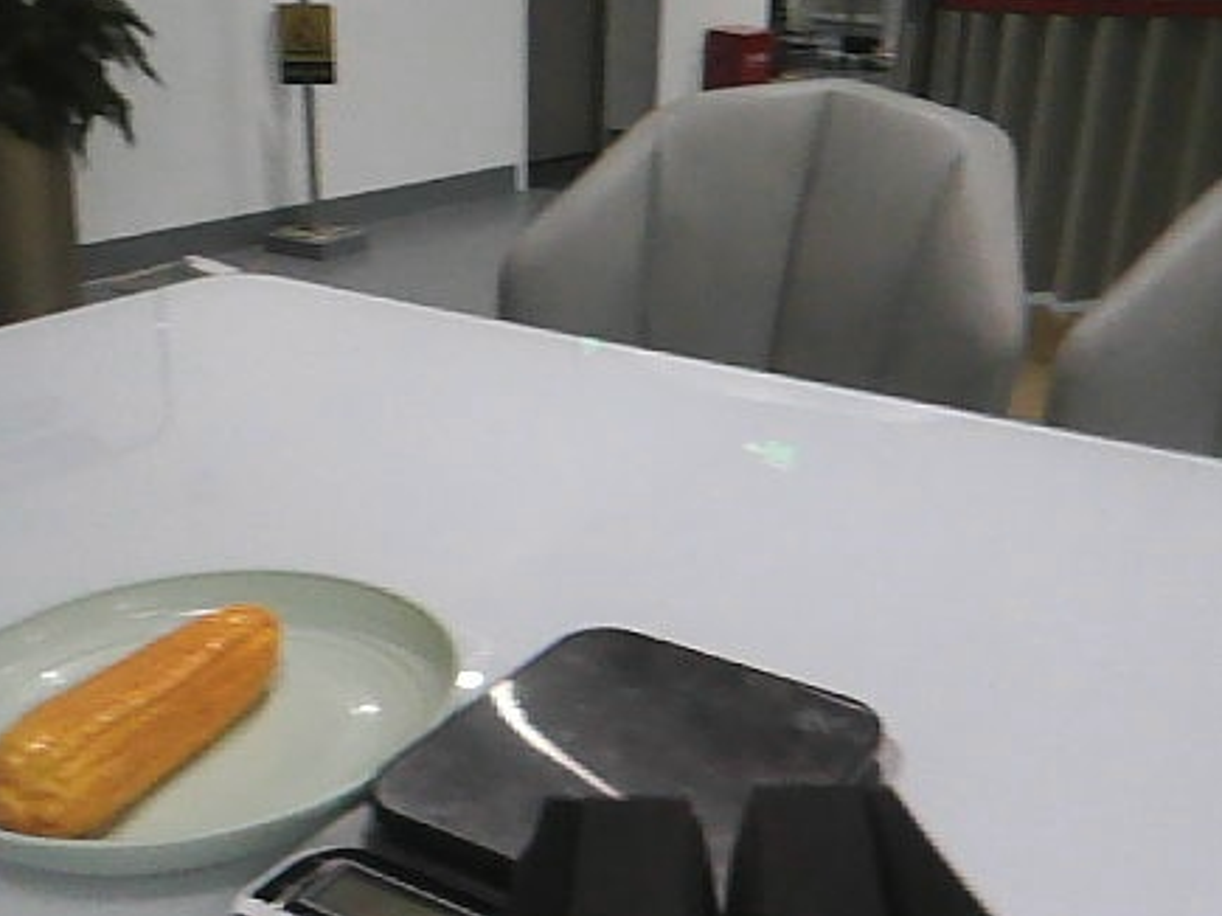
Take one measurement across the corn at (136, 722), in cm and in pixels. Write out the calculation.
Physical span ~ 4.3 cm
Endpoints: (98, 676), (176, 771)
Apparent span = sqrt((176 - 98)**2 + (771 - 676)**2) = 123 px
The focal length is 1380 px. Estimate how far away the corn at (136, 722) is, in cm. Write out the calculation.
Depth = focal length * physical span / apparent span = 1380 * 4.3 / 123 = 48.2 cm
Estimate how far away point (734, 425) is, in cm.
88.6
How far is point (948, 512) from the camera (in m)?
0.766
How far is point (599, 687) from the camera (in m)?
0.506
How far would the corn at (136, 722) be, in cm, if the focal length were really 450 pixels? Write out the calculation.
Depth = focal length * physical span / apparent span = 450 * 4.3 / 123 = 15.7 cm
